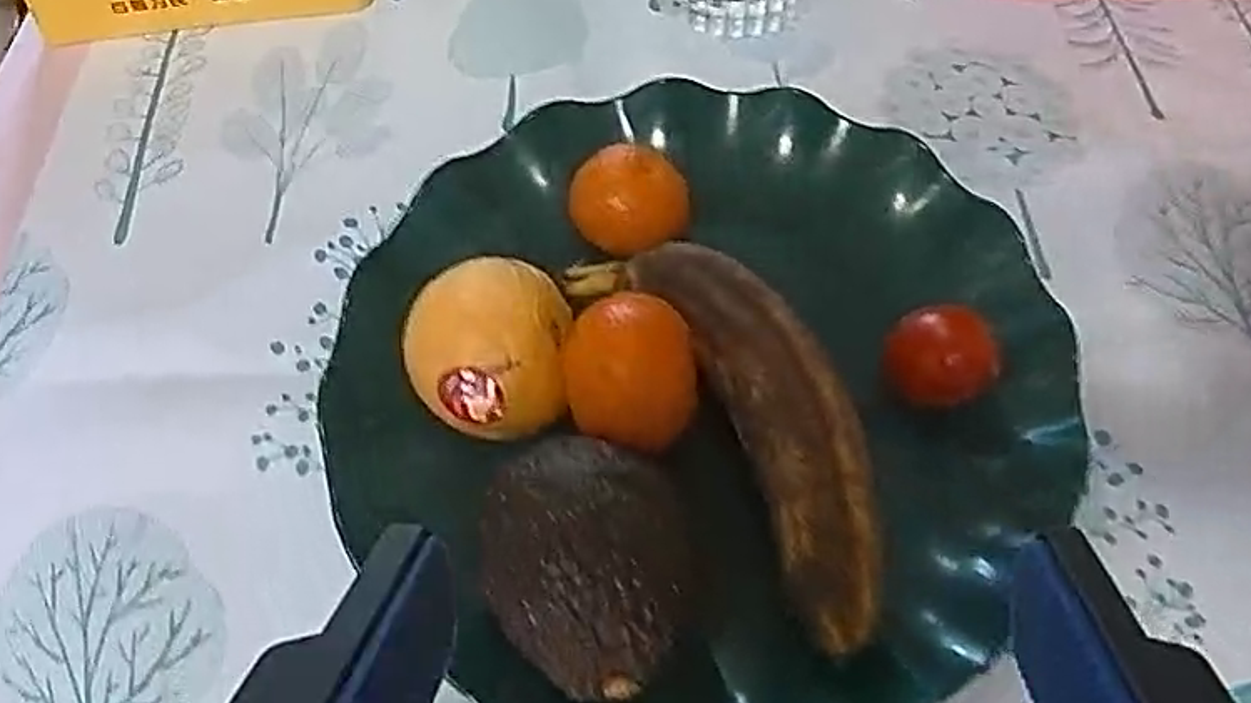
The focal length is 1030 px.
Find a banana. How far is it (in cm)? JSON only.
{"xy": [769, 369], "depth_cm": 30.1}
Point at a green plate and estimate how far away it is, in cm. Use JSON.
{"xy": [852, 219], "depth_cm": 37.0}
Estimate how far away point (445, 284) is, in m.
0.30
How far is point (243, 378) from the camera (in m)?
0.34
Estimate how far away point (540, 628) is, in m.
0.25
